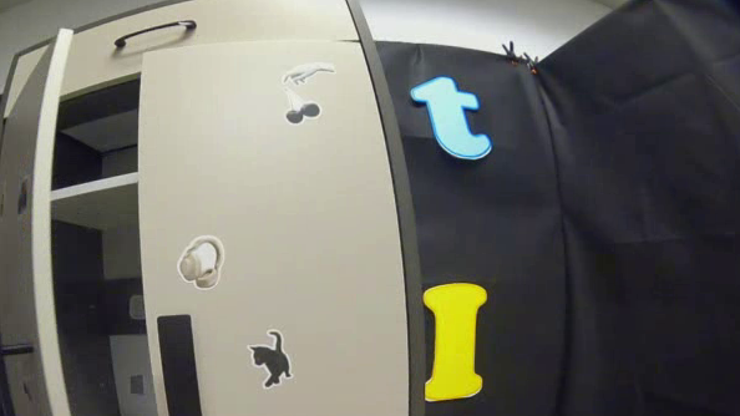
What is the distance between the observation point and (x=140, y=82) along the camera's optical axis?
43.8 centimetres

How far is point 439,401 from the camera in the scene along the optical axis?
0.897m

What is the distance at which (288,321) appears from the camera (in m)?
0.363

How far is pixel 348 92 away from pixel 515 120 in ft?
2.845

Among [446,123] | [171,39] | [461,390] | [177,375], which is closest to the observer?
[177,375]

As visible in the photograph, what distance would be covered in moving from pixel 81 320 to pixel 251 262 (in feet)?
1.331

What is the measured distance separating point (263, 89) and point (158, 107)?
0.119 metres

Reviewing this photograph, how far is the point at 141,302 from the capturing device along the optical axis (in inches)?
24.38

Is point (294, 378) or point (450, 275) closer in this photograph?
point (294, 378)

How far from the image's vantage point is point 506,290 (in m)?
1.006

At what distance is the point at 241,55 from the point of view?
43.5cm

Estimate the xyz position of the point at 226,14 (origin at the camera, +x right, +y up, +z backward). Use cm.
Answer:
(-16.4, 30.8, -46.2)

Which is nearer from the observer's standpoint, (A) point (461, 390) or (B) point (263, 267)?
(B) point (263, 267)

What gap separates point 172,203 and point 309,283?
16.7cm

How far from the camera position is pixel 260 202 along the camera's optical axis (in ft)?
1.276

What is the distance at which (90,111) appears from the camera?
18.45 inches

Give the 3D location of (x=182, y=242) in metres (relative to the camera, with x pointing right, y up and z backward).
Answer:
(-0.182, -0.034, -0.360)

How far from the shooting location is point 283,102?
0.424 m

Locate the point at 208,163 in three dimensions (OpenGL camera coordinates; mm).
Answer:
(-161, 57, -388)

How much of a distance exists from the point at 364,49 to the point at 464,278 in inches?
27.69

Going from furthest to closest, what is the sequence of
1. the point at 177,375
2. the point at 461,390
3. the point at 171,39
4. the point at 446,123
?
1. the point at 446,123
2. the point at 461,390
3. the point at 171,39
4. the point at 177,375

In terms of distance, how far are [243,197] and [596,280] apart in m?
0.961
